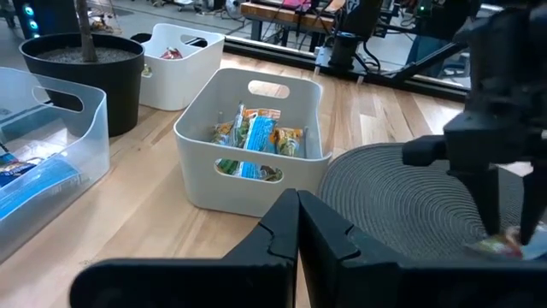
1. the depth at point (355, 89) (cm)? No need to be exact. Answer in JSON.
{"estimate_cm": 65}
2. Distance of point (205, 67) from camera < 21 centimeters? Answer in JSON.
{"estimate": false}
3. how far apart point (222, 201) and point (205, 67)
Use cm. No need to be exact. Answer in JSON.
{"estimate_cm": 30}
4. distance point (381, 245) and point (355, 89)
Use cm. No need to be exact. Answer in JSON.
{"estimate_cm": 63}
